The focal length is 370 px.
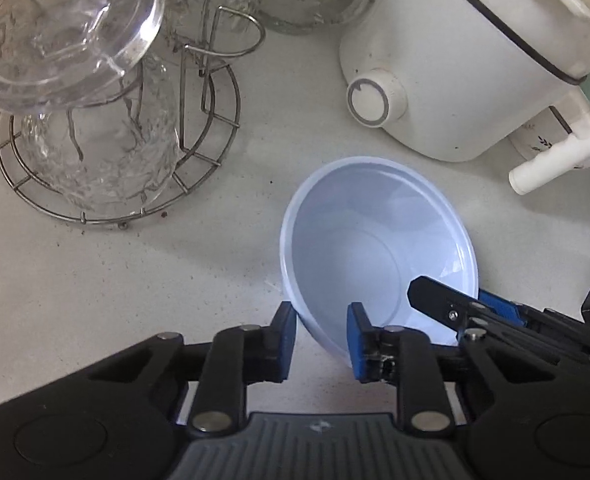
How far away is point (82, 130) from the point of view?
4.66 inches

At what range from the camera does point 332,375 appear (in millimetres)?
202

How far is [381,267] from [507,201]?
0.542 ft

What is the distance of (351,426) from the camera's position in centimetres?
6.1

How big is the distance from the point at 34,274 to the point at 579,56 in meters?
0.335

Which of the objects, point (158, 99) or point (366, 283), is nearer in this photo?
point (158, 99)

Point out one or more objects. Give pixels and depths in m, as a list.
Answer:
- pale blue bowl [373,231]: 0.232 m
- white cooker [472,52]: 0.178 m

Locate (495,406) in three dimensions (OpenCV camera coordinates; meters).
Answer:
(0.038, 0.033, 0.059)

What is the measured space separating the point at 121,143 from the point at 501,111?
22.9 centimetres

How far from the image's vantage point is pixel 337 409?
0.642 feet

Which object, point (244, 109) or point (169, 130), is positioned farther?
point (244, 109)

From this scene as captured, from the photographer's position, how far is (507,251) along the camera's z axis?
280 mm

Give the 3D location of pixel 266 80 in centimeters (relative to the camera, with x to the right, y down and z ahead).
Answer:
(-2.2, -11.6, 25.4)

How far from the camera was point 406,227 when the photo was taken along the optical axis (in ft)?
0.741

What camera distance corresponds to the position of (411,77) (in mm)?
219

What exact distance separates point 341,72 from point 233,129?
0.375 ft

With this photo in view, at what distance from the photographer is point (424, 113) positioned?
0.771 feet

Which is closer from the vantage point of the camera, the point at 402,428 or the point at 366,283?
the point at 402,428
